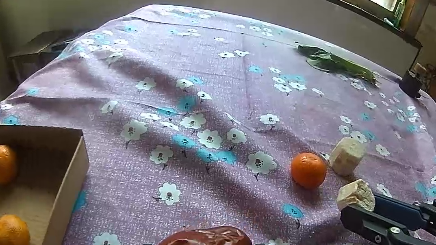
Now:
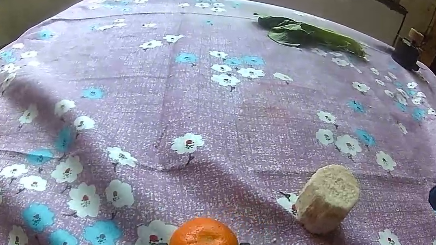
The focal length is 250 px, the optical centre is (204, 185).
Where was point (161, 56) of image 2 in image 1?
[236, 65]
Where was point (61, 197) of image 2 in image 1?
[192, 136]
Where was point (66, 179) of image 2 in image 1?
[192, 127]
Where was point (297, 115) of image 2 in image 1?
[327, 115]
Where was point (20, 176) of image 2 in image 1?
[157, 120]
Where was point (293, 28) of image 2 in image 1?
[325, 57]
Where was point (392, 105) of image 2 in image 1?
[392, 119]
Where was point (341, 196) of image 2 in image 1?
[354, 152]
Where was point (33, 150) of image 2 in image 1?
[160, 107]
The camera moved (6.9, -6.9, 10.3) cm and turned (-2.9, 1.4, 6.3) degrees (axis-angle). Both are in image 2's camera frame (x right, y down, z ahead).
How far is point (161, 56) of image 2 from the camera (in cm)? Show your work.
Match in image 1: (236, 65)
Lens distortion: too large to triangulate
Estimated depth ≈ 25.3 cm
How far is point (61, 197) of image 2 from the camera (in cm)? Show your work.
Match in image 1: (192, 136)
Lens distortion: too large to triangulate
Estimated depth ≈ 14.7 cm
